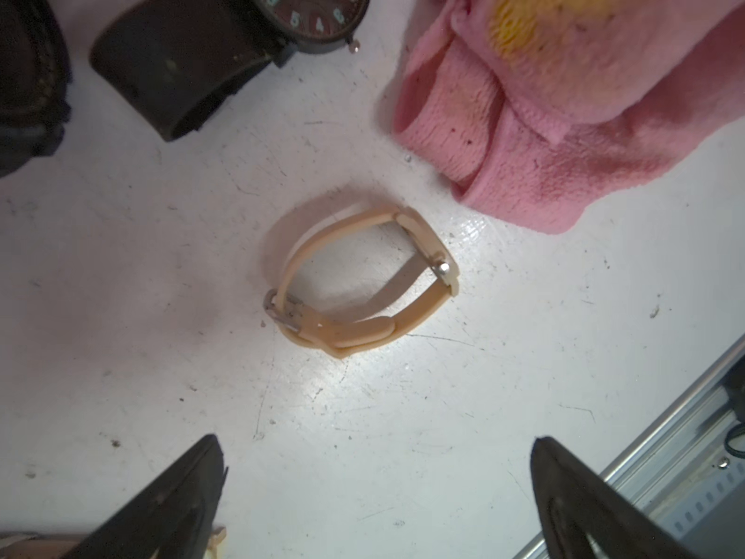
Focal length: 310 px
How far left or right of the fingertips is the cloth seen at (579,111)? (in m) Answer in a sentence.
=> The lateral offset of the cloth seen at (579,111) from the gripper fingertips is 0.067 meters to the right.
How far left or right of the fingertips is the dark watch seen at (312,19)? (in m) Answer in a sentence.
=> The lateral offset of the dark watch seen at (312,19) from the gripper fingertips is 0.018 meters to the left.
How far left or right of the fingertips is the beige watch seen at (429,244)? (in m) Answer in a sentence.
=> The lateral offset of the beige watch seen at (429,244) from the gripper fingertips is 0.018 meters to the right.
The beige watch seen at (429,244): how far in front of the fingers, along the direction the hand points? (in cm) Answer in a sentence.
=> In the pointing direction, the distance still to close between the jaws and the beige watch seen at (429,244) is 3.6 centimeters.
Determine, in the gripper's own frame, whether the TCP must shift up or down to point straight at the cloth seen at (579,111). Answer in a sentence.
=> In the gripper frame, the vertical direction toward the cloth seen at (579,111) is up.
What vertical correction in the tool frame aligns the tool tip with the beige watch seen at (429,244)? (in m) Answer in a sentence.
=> The gripper's vertical error to the beige watch seen at (429,244), expressed in its own frame, is 0.050 meters up.
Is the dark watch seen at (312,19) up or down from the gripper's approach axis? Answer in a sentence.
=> In the gripper's frame, pointing straight at the dark watch seen at (312,19) requires the gripper to move up.
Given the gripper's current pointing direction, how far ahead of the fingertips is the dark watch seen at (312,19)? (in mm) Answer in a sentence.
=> The gripper's remaining advance to be level with the dark watch seen at (312,19) is 53 millimeters.
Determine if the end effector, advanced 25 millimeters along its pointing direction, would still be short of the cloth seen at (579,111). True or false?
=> True.
